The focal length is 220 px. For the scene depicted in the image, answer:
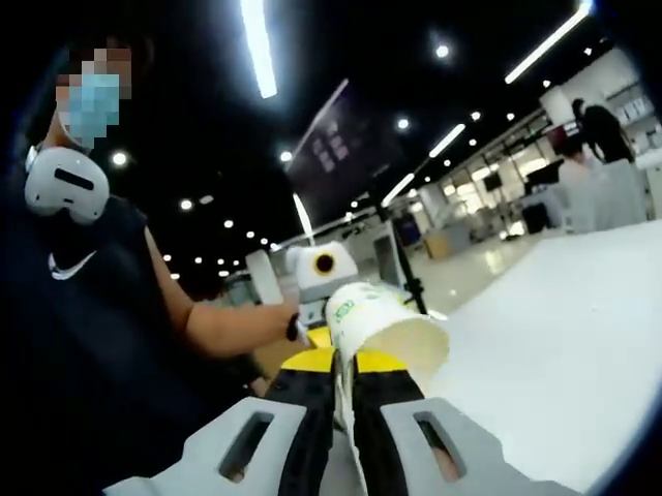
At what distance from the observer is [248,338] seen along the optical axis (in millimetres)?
326

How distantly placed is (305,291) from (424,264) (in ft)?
19.649

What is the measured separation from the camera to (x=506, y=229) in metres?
4.077

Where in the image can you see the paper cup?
[381, 329]

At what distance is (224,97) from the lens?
1545mm

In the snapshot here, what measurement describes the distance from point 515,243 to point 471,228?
1.315 metres

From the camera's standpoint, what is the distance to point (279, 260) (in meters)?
7.236

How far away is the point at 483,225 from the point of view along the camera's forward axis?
4508mm

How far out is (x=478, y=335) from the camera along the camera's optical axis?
1.614ft

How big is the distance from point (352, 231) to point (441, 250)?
2643 mm

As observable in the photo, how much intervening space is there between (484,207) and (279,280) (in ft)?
21.551

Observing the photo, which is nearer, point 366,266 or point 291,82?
point 291,82

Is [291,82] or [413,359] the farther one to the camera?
[291,82]

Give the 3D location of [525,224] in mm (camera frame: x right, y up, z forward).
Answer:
(3861, 548, 3378)

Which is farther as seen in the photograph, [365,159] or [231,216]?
[231,216]

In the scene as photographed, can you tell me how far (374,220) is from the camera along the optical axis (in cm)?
624.2

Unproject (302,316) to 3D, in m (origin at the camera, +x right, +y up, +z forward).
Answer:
(-0.043, -0.072, 0.230)

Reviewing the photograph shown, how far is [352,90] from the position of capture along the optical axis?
0.558m
